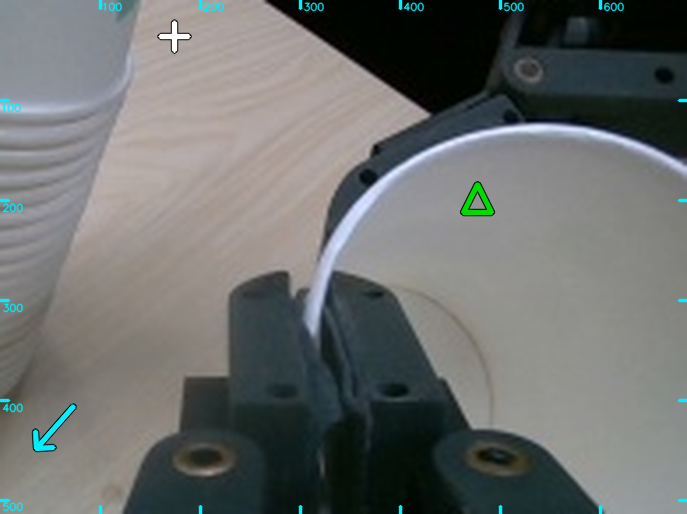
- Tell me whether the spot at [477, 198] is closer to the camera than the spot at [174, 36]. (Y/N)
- Y
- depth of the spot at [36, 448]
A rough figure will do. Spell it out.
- twenty centimetres
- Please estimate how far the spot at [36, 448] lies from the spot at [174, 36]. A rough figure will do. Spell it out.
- thirty-one centimetres
